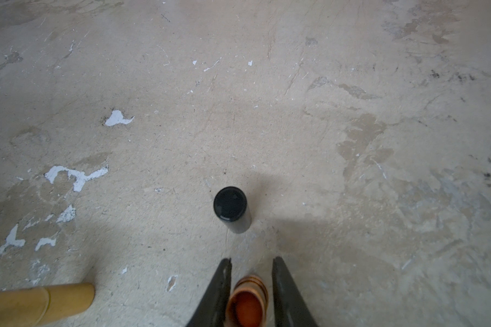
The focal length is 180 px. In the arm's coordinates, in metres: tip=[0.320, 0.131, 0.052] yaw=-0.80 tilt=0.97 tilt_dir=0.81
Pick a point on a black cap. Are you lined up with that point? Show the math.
Black cap: at (232, 208)
Going straight down, the gripper lands at: (254, 269)
Offset right in the picture ≈ -0.010 m
Offset up in the picture ≈ 0.028 m
Picture right, in the arm's axes = (cos(yaw), sin(yaw)) = (cos(-0.80), sin(-0.80)) = (0.697, -0.717)
Picture up, in the arm's axes = (-sin(yaw), cos(yaw)) = (0.717, 0.697)
Move = offset right × picture right + offset up × picture up = -0.010 × (0.697, -0.717) + 0.028 × (0.717, 0.697) = (0.013, 0.027) m
Goal = tip + move = (0.320, 0.131) + (0.013, 0.027) = (0.333, 0.158) m
Distance to move = √(0.013² + 0.027²) = 0.030 m
Lined up (within 0.02 m)? 0.030 ≥ 0.02, so no
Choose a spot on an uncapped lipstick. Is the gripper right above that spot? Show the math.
Uncapped lipstick: at (247, 303)
Going straight down, the gripper lands at: (254, 269)
Offset right in the picture ≈ -0.001 m
Offset up in the picture ≈ -0.013 m
Picture right, in the arm's axes = (cos(yaw), sin(yaw)) = (cos(-0.80), sin(-0.80)) = (0.697, -0.717)
Picture up, in the arm's axes = (-sin(yaw), cos(yaw)) = (0.717, 0.697)
Move = offset right × picture right + offset up × picture up = -0.001 × (0.697, -0.717) + (-0.013) × (0.717, 0.697) = (-0.010, -0.008) m
Goal = tip + move = (0.320, 0.131) + (-0.010, -0.008) = (0.310, 0.123) m
Distance to move = √((-0.010)² + (-0.008)²) = 0.013 m
Lined up (within 0.02 m)? 0.013 < 0.02, so yes
